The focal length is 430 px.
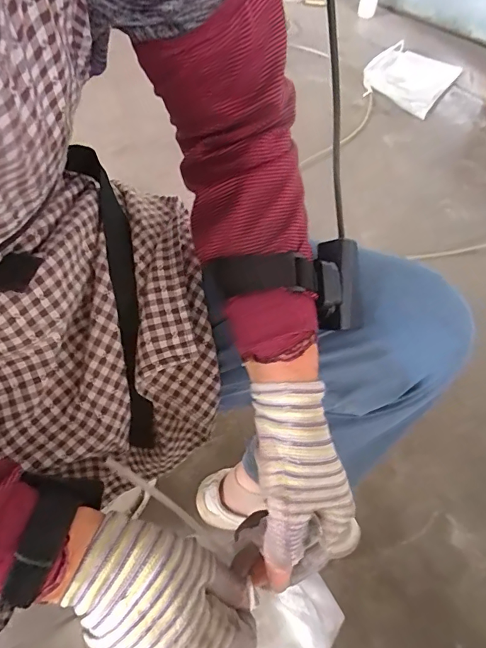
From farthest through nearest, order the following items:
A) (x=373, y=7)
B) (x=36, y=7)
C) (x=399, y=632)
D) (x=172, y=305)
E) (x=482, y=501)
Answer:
1. (x=373, y=7)
2. (x=482, y=501)
3. (x=399, y=632)
4. (x=172, y=305)
5. (x=36, y=7)

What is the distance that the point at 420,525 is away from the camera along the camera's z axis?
722mm

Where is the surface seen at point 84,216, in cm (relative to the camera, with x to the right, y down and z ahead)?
(-12.5, -8.5, 34.3)

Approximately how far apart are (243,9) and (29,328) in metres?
0.23

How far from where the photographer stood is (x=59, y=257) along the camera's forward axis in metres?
0.31

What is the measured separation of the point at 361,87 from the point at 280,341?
1.60 m

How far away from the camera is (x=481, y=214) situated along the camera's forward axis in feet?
3.96

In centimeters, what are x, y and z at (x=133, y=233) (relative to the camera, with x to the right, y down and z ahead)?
(-9.4, -7.8, 37.6)

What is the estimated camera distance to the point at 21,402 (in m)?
0.32

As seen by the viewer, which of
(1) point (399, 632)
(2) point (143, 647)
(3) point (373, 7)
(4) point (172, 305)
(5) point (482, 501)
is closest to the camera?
(2) point (143, 647)

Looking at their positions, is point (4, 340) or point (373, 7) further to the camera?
point (373, 7)

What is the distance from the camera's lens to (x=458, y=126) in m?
1.52

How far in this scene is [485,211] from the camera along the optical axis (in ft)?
4.03

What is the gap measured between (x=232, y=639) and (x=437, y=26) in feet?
8.01

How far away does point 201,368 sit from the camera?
1.181 ft

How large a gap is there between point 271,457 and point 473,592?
2.026ft

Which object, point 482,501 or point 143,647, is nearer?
point 143,647

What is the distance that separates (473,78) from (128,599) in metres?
2.07

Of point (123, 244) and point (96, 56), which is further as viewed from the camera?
point (123, 244)

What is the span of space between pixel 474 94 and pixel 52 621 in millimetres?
1970

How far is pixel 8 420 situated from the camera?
0.32 m

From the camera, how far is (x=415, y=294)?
0.36 meters

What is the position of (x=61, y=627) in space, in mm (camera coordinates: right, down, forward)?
(-125, 209, 299)
